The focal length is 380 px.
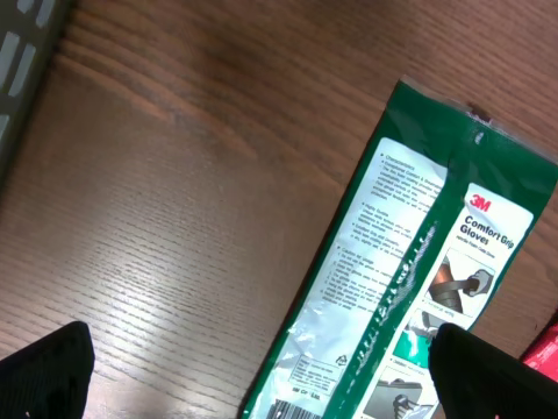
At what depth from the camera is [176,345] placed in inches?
10.24

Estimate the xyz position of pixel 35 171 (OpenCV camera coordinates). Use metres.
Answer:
(-0.155, -0.024, 0.231)

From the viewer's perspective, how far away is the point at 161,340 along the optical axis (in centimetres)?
25.8

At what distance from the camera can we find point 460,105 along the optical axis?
0.269 metres

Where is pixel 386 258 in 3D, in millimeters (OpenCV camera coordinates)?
(73, 34, 262)

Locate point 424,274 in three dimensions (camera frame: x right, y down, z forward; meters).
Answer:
(0.100, 0.044, 0.264)

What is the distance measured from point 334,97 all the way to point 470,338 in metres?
0.202

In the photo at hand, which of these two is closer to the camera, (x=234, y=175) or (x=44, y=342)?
(x=44, y=342)

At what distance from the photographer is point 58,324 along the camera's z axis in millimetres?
246

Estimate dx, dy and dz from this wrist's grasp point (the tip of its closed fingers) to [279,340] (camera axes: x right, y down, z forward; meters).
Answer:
(0.006, 0.057, 0.169)

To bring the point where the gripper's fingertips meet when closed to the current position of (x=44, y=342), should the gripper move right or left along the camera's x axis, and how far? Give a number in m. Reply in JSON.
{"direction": "left", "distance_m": 0.044}

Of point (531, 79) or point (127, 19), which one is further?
point (531, 79)

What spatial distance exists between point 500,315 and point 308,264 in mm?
159

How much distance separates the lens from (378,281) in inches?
10.36

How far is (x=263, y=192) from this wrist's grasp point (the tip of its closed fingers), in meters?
0.167

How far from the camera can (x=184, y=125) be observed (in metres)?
0.241

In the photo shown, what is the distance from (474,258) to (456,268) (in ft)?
0.050

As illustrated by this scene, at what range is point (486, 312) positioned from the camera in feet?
0.969

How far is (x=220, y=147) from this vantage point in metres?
0.247

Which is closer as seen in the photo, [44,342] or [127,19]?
[44,342]

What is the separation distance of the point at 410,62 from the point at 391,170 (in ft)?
0.247

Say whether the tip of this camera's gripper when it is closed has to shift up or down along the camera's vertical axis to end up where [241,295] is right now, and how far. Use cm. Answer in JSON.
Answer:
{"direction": "down", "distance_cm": 2.6}

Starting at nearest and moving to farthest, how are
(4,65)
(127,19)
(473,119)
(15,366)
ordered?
(15,366)
(4,65)
(127,19)
(473,119)

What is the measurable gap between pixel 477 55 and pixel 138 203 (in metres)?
0.252

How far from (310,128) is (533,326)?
9.24 inches

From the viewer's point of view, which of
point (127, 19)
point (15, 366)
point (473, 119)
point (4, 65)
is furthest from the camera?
point (473, 119)

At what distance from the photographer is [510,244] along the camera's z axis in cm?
27.6
